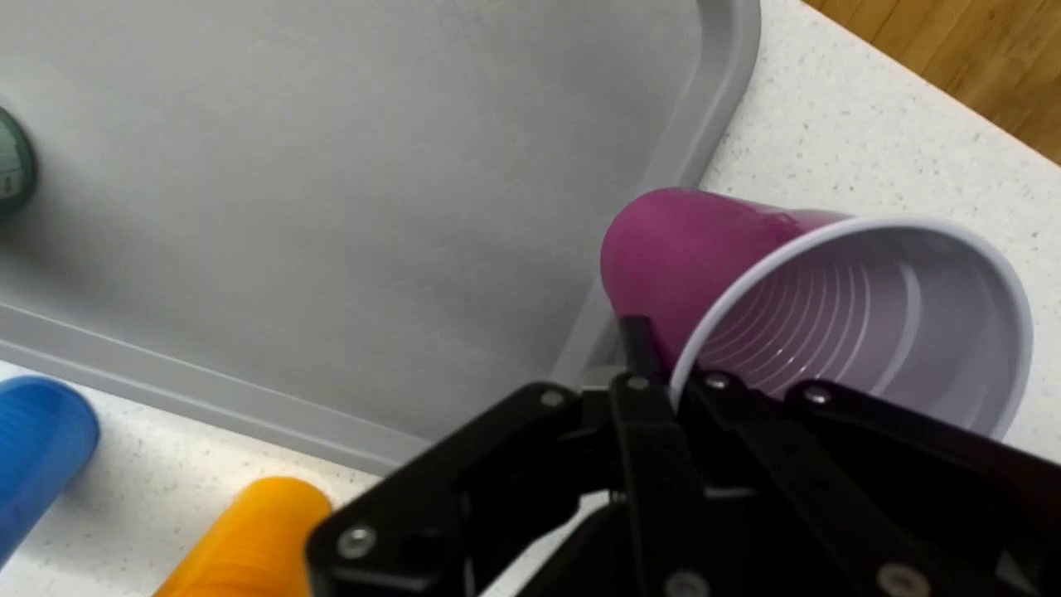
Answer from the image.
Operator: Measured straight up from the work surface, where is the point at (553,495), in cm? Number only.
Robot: 19.3
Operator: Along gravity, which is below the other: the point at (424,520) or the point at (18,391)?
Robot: point at (18,391)
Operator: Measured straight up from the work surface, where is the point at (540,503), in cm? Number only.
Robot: 19.5
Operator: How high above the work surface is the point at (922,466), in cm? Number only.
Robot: 20.4
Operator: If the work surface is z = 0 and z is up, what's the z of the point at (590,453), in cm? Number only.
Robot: 18.8
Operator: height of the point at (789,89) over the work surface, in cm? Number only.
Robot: 0.0
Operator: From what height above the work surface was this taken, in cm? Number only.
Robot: 29.0
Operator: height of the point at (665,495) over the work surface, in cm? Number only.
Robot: 22.1
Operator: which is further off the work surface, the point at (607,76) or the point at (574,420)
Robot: point at (574,420)
